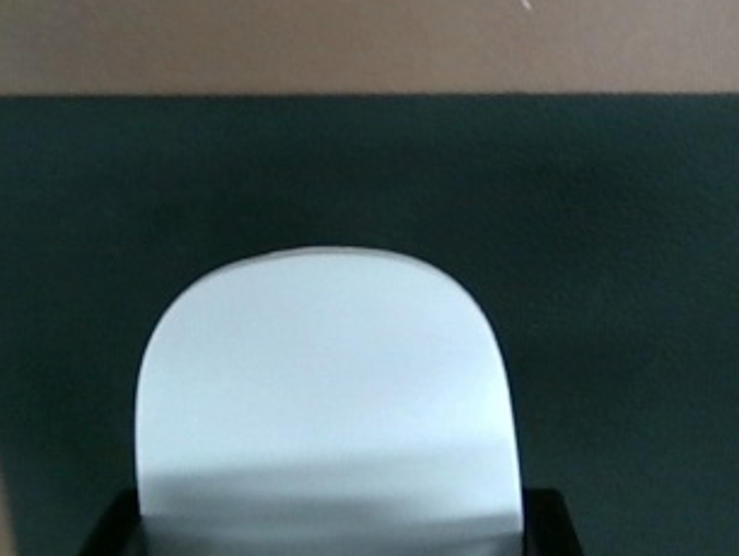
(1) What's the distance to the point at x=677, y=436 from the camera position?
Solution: approximately 22.5 cm
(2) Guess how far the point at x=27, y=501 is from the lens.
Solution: approximately 23.6 cm
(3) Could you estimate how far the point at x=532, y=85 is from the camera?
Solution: approximately 19.2 cm
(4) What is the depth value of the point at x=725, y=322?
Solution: approximately 21.3 cm
